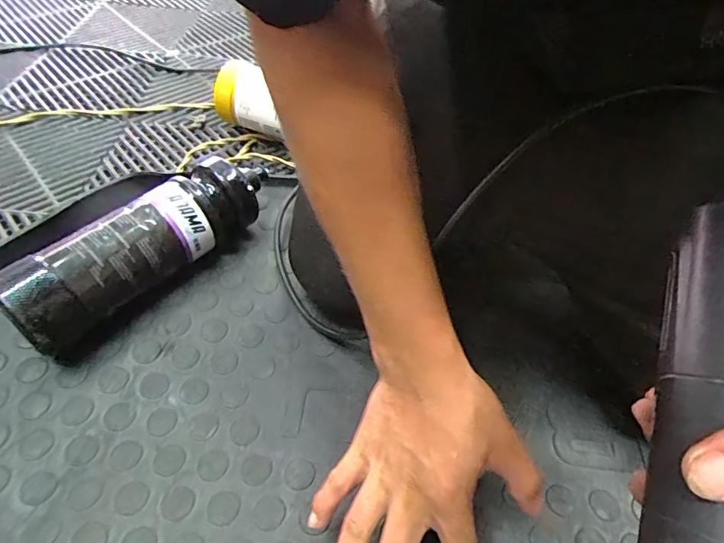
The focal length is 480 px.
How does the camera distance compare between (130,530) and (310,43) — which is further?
(130,530)

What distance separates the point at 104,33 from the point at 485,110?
75.1 centimetres

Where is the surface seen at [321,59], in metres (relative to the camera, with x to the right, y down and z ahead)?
(-0.022, -0.116, 0.260)

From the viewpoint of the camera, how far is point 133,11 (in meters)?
0.900

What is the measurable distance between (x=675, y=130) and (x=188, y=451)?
0.454 meters

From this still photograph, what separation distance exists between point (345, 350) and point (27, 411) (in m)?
0.270

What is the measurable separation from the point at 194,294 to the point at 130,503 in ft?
0.624

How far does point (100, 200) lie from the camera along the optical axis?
507mm

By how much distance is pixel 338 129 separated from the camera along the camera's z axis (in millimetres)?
272

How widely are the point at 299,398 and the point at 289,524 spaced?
0.103 metres

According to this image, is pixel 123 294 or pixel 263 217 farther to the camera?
pixel 263 217

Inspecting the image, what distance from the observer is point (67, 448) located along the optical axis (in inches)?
15.34

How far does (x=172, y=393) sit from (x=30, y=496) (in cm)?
11.8

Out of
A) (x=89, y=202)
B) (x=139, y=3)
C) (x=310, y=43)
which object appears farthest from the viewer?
(x=139, y=3)

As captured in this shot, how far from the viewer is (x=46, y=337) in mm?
395

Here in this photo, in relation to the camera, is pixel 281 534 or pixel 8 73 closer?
pixel 281 534

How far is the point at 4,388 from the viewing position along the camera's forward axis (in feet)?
1.341

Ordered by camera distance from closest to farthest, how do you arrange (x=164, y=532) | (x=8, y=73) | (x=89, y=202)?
(x=164, y=532) < (x=89, y=202) < (x=8, y=73)

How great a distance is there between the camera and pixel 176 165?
2.047 feet

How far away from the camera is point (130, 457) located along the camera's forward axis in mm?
392

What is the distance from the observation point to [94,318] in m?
0.422

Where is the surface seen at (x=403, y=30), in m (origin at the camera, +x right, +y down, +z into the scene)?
(0.032, -0.184, 0.360)

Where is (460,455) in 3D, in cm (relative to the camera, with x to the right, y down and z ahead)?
(6.1, 11.4, 29.3)
